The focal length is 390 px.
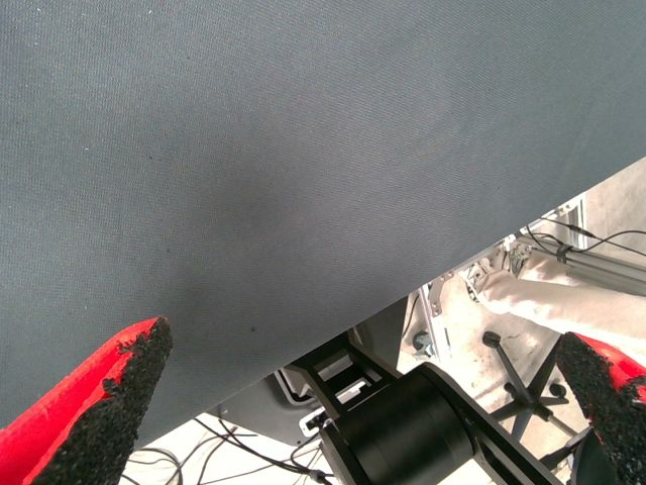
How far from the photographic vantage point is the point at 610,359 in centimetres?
8.0

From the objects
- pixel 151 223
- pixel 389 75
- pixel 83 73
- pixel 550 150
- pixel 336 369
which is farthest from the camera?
pixel 336 369

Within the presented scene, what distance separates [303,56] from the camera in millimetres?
161

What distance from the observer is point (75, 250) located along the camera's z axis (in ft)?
0.48

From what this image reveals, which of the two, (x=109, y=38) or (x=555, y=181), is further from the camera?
(x=555, y=181)

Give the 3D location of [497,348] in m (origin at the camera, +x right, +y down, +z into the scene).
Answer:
(0.679, 0.412, 1.585)

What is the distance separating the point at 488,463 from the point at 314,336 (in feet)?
1.19

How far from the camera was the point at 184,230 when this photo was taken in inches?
6.27

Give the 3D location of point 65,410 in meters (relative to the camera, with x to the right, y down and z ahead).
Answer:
(-0.045, 0.028, 0.065)

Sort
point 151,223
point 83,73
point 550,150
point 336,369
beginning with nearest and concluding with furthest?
point 83,73, point 151,223, point 550,150, point 336,369

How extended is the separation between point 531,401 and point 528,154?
1669 mm

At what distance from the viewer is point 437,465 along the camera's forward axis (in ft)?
1.45

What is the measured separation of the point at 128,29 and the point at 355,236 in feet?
0.40

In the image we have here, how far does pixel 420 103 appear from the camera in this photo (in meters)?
0.19

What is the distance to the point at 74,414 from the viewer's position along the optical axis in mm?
65

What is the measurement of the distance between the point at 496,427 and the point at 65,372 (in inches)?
16.09

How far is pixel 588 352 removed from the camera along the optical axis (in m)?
0.09

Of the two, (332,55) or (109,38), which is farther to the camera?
(332,55)

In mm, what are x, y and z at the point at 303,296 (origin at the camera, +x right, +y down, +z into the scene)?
(-13, 24, 189)

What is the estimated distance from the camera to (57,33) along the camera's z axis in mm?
127

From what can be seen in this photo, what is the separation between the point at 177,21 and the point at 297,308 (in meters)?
0.13

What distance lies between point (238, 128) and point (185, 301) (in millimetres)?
75

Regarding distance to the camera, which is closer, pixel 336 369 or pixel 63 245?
pixel 63 245
